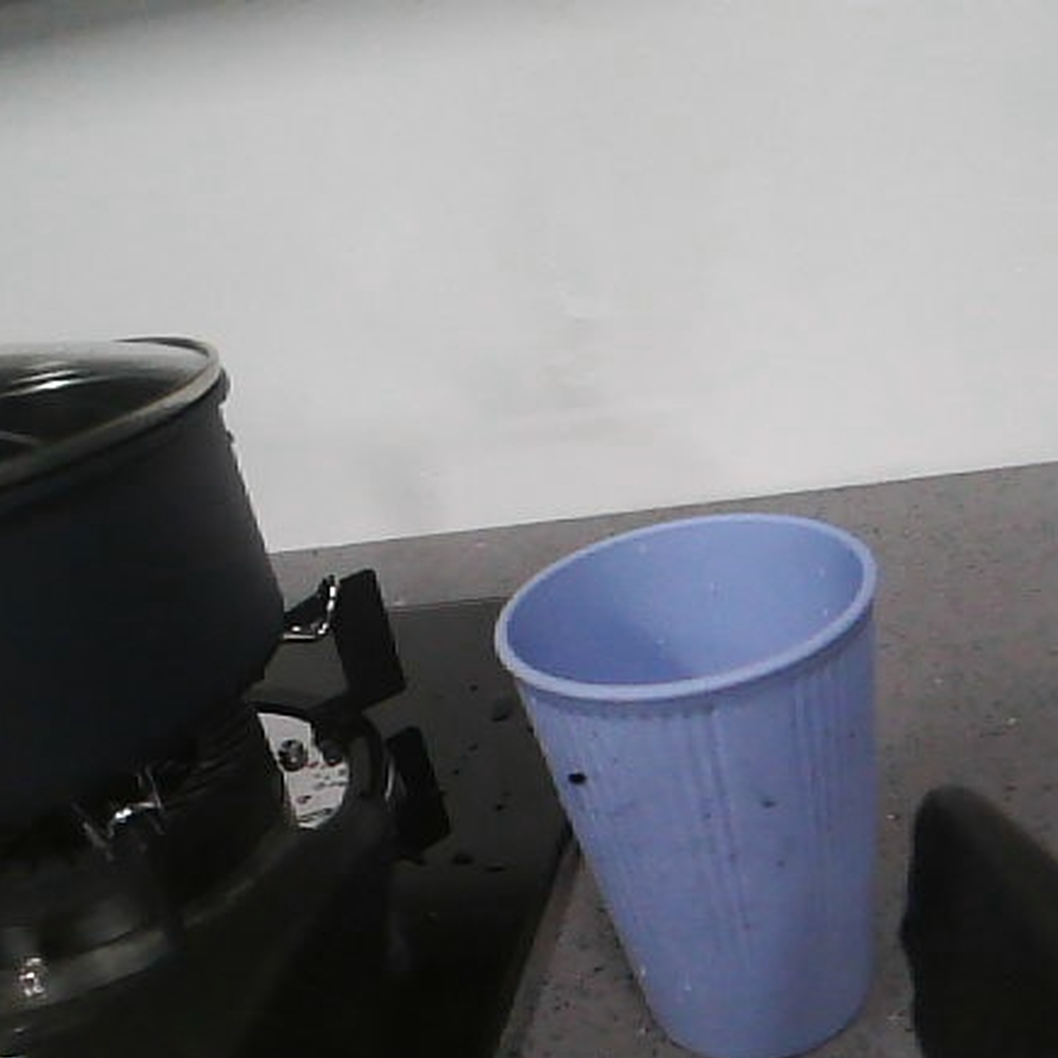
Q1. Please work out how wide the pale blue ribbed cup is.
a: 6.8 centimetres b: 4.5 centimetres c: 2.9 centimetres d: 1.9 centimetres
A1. a: 6.8 centimetres

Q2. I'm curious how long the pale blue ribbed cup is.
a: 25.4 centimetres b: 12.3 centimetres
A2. b: 12.3 centimetres

